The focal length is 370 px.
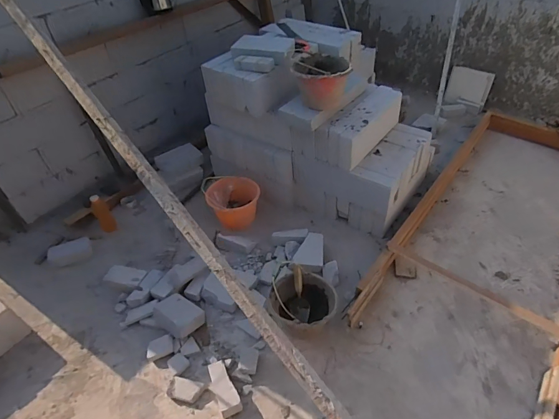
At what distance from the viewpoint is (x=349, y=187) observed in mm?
1931

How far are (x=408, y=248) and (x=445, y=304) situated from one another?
0.32 m

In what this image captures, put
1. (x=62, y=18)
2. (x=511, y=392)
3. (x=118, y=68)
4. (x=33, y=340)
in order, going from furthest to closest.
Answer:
(x=118, y=68) → (x=62, y=18) → (x=33, y=340) → (x=511, y=392)

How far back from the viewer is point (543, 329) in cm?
146.9

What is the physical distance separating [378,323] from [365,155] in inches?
31.55

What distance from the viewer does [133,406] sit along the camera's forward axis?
147.2 cm

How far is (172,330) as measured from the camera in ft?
5.37

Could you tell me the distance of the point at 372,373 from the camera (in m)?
1.46

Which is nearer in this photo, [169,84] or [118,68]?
[118,68]

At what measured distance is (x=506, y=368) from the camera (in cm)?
143.1

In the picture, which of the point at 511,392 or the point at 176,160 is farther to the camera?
the point at 176,160

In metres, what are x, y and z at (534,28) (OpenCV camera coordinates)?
(1.606, -1.142, 2.177)

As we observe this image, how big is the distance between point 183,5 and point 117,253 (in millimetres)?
1472

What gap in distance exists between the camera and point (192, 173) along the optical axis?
2323 mm

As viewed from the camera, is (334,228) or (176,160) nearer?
(334,228)

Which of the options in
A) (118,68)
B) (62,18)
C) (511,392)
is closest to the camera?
(511,392)

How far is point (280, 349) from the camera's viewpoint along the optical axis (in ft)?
1.76

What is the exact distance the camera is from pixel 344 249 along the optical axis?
2.12 metres

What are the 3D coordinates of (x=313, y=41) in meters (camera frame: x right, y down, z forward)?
(0.194, -0.923, 2.015)

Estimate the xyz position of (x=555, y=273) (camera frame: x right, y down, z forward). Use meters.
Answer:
(1.355, 0.312, 1.698)

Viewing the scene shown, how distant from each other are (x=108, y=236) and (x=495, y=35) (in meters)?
2.72

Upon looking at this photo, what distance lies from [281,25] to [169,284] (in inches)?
61.35

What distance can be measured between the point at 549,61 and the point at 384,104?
1328 mm
